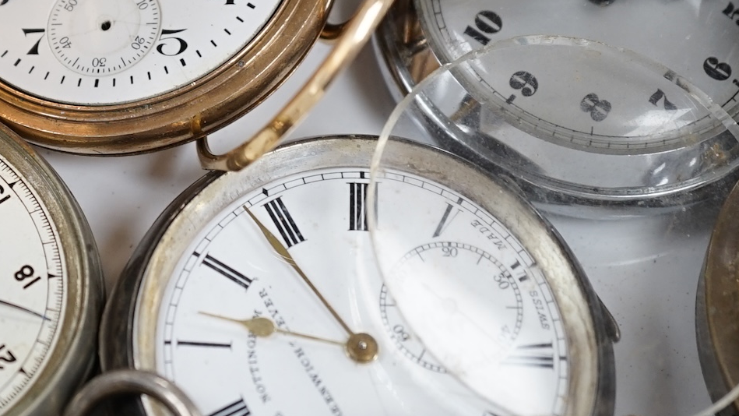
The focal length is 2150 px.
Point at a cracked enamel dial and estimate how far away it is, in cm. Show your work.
Location: (346, 331)
Opposite edges: (139, 366), (559, 261)
Apparent size = √((559 − 139)² + (366 − 261)²) = 433 px
Real size ≈ 4.6 cm
Distance = focal length × real size / apparent size = 2150 × 4.6 / 433 = 22.8 cm
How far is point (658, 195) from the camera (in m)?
0.242
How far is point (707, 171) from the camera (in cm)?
24.2
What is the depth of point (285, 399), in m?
0.225
